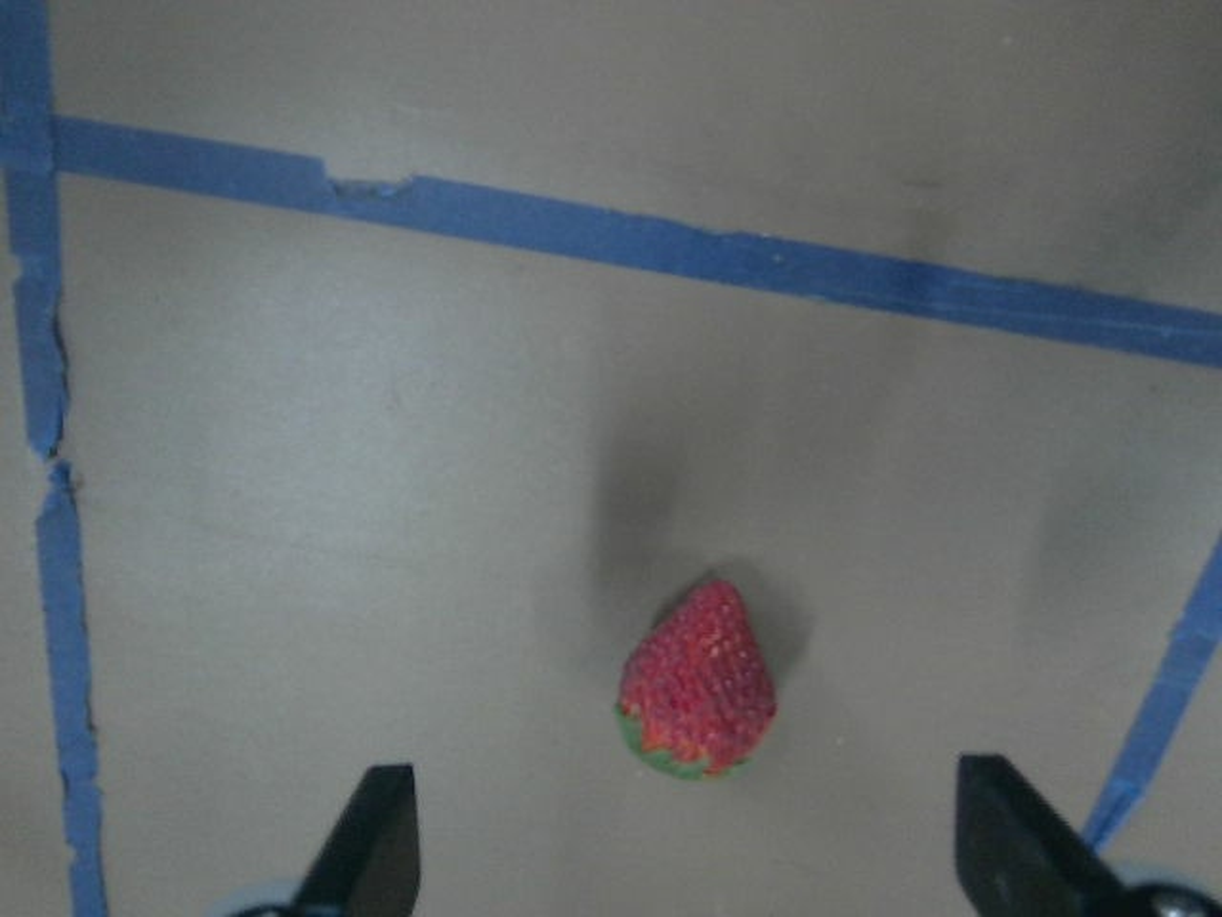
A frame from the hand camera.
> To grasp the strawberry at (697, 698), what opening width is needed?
3.0 centimetres.
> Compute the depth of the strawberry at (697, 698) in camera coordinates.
17.0 centimetres.
